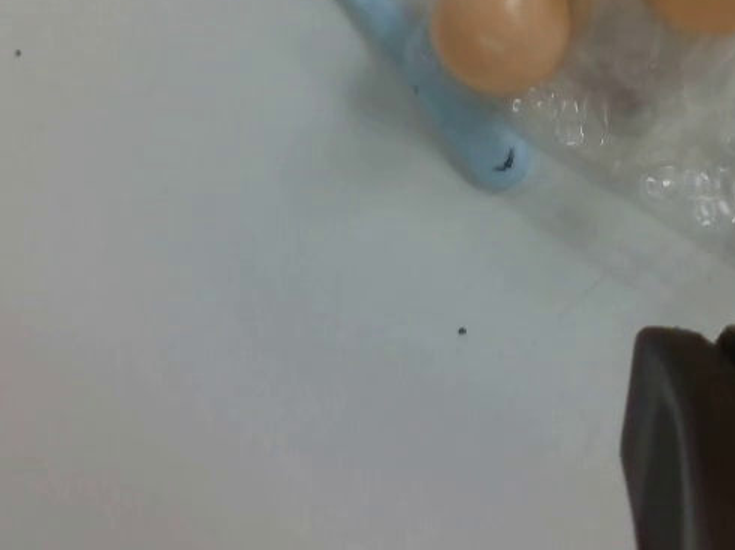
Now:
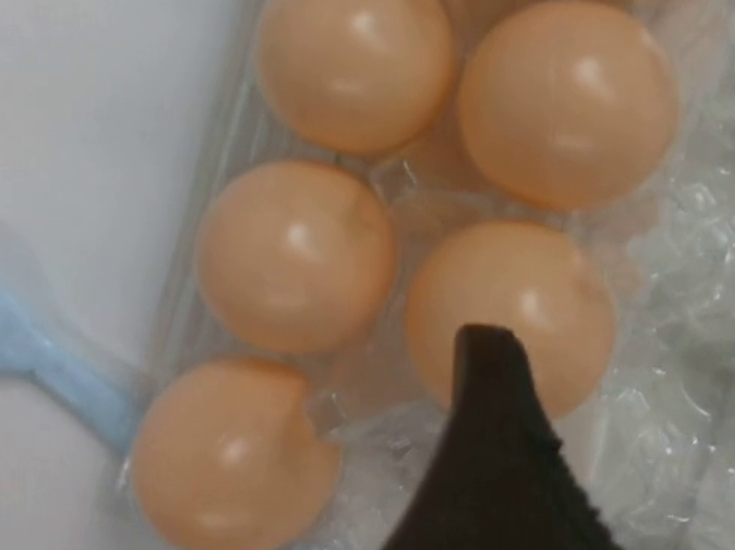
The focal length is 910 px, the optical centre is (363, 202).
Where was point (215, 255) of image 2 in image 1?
out of view
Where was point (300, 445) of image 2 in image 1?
[557, 12]
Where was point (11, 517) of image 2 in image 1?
[286, 81]
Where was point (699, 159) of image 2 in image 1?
out of view
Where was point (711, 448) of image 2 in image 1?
out of view
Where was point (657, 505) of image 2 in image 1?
out of view
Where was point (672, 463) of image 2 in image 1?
out of view
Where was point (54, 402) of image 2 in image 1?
[342, 4]
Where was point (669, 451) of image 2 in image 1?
out of view
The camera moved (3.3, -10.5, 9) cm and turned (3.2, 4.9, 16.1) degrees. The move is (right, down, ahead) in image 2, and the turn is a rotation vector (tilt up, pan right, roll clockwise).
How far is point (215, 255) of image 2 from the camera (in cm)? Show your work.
Match in image 1: out of view, so can't triangulate
Depth by eye ≈ 19.7 cm
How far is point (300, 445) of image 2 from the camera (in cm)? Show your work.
Match in image 1: (557, 12)
Lens distortion: small
Corrected for the turn = (557, 12) rotated by (-3.2, -4.9, -16.1) degrees = (425, 31)
Shift in y = 31 - 445 = -414 px
Pixels from centre = 31 - 202 = -171 px
Depth = (focal length × move down - pixels from centre × move ahead) / shift = (910 × (-10.5) - (-171) × 9) / (-414) = (-9555 - (-1539)) / (-414) = -8016 / (-414) = 19.4 cm
